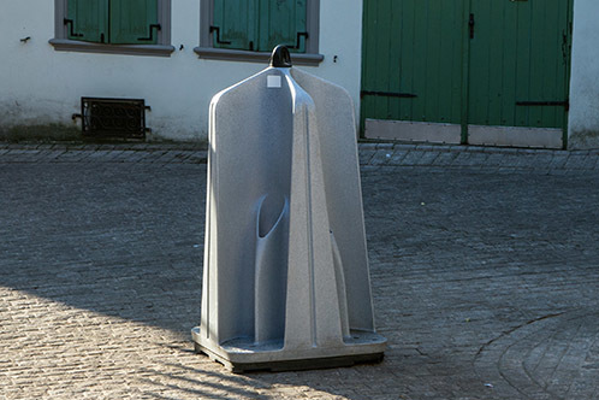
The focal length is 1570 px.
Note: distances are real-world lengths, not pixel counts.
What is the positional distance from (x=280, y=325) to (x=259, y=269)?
1.28 ft

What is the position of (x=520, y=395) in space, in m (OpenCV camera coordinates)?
(1.20, 1.06, 8.55)

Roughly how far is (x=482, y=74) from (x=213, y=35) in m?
2.85

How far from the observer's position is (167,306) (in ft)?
34.4

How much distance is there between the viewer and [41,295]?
1076 cm

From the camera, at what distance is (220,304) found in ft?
29.9

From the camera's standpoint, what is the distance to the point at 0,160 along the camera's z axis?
16.1 m

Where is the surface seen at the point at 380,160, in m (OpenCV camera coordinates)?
(0.81, -0.39, 15.74)

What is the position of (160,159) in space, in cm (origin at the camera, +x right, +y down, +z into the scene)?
(-142, -41, 1608)

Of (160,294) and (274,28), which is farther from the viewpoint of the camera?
(274,28)

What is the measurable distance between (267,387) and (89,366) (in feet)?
3.63

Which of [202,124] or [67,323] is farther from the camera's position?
[202,124]

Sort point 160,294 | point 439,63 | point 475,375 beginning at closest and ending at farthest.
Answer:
point 475,375, point 160,294, point 439,63

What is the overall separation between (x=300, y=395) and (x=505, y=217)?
5.03 m

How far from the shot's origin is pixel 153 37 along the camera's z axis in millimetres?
16609

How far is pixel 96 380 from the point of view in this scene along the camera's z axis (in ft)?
29.0

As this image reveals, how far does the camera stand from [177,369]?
908cm

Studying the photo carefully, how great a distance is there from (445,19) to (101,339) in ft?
24.8

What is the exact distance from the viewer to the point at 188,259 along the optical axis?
11.8m

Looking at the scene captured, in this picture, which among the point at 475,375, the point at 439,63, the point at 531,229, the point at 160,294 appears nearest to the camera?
the point at 475,375

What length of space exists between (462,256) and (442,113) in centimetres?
473

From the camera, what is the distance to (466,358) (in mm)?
9227
